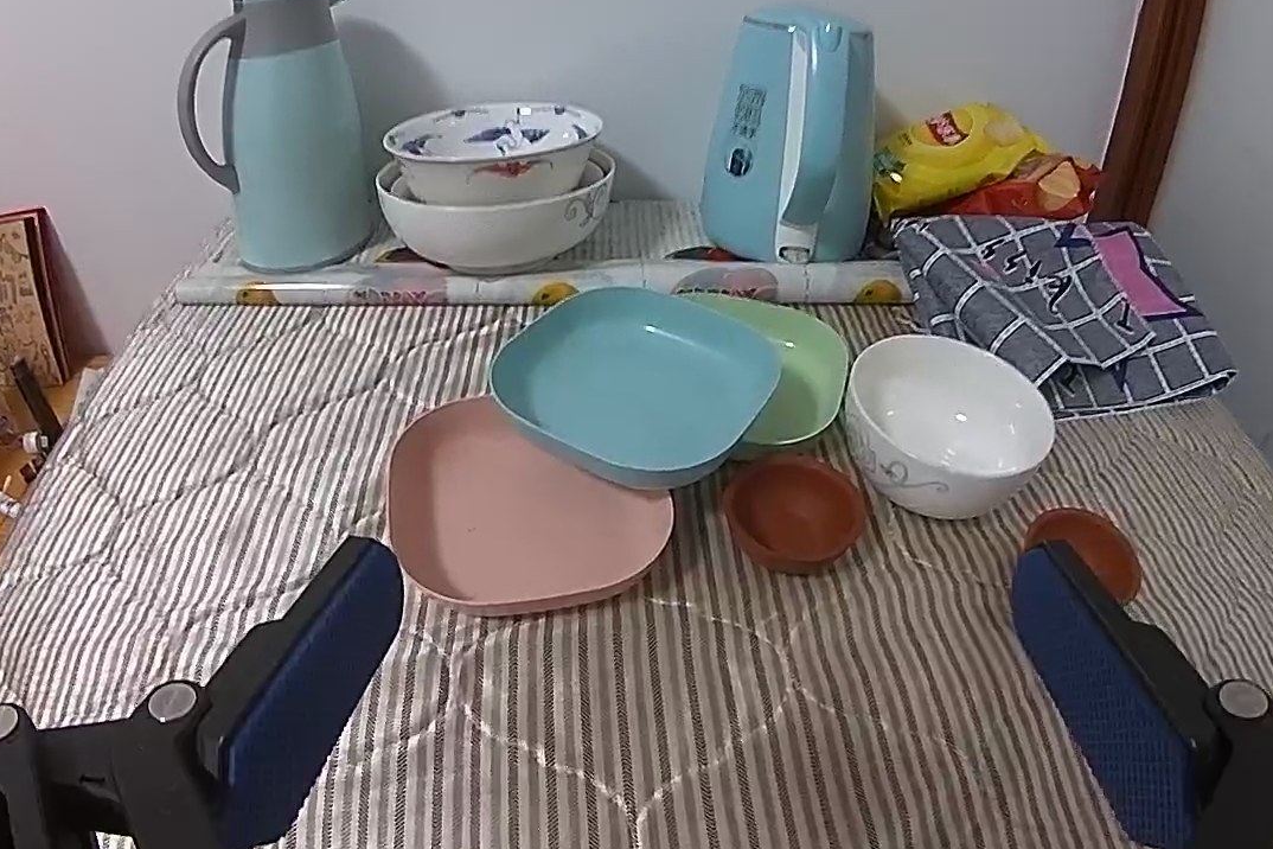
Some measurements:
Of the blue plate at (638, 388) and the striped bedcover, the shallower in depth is the striped bedcover.
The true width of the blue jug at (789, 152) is 130 millimetres.
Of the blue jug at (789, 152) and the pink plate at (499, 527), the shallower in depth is the pink plate.
